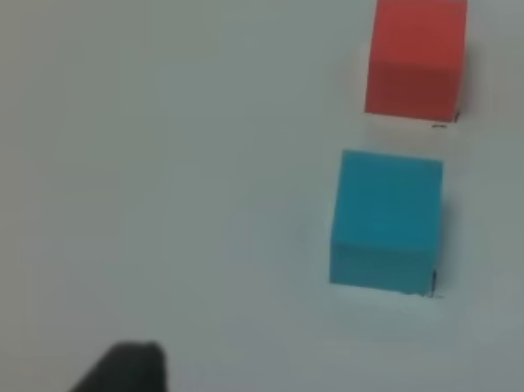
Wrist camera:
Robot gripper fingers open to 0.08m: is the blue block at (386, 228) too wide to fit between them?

Nope.

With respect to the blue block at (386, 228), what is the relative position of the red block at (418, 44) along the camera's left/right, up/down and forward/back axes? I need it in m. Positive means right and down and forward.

(0.017, -0.075, 0.046)

